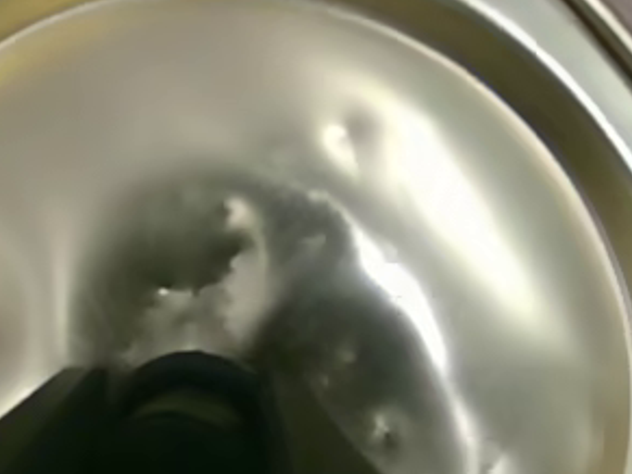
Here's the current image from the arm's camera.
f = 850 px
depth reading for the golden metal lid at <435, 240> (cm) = 13.3
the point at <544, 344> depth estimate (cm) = 13.5
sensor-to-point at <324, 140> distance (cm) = 13.2
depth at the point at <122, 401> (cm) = 12.6
